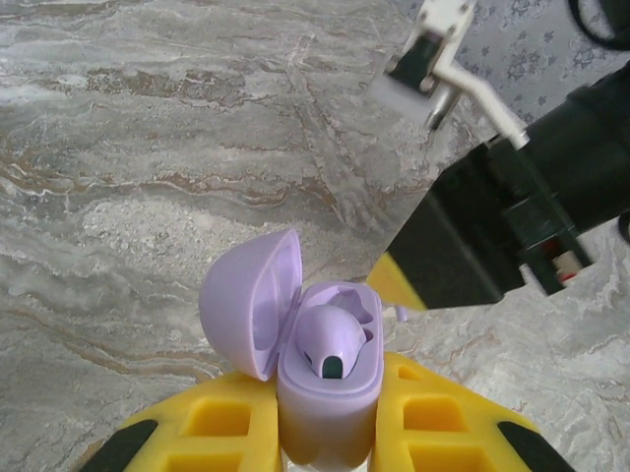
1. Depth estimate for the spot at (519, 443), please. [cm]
Roughly 5.7cm from the viewpoint.
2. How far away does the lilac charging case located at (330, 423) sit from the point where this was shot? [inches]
It's roughly 2.6in from the lens.
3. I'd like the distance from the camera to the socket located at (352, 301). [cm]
It's roughly 9.2cm from the lens.
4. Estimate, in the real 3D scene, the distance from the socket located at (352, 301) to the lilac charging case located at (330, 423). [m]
Roughly 0.031m.
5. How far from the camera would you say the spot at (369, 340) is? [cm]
Looks like 7.9cm.
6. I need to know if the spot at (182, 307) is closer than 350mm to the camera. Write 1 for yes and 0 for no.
1
